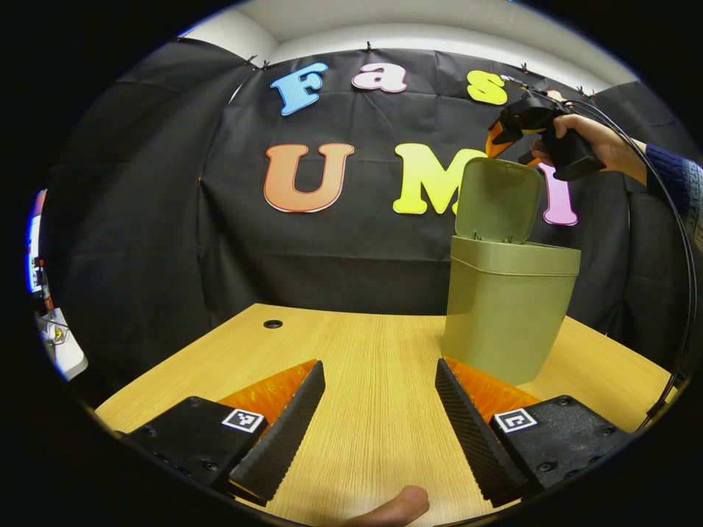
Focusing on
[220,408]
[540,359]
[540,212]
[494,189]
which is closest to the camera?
[220,408]

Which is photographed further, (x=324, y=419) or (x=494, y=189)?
(x=494, y=189)

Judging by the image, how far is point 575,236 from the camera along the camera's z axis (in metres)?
0.55

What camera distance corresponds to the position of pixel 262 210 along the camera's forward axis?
69.3 centimetres

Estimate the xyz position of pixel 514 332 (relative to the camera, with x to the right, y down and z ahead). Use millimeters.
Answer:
(211, 104, 240)

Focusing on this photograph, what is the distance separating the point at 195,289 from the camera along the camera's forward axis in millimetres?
648

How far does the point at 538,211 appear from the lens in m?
0.63

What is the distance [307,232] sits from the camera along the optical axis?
0.70m

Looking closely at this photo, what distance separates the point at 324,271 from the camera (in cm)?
70.8

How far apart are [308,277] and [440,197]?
0.50 metres

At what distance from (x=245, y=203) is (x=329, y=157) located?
1.045 ft

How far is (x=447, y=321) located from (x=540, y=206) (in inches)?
25.90

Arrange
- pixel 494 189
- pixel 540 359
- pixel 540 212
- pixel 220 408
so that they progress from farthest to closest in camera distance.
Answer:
pixel 540 212 > pixel 494 189 > pixel 540 359 > pixel 220 408

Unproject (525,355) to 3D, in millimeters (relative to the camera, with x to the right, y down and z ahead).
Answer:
(243, 151, 241)

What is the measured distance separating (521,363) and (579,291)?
0.66m

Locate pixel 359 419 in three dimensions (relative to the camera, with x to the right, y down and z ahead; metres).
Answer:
(0.001, 0.230, 0.242)

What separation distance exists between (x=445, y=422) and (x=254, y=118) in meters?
1.09

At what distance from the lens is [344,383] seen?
0.32 meters

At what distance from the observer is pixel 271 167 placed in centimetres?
68.9

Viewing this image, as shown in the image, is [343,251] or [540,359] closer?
[540,359]

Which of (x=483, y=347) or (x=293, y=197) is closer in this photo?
(x=483, y=347)

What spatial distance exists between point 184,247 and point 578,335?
1.20m

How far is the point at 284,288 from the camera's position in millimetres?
724
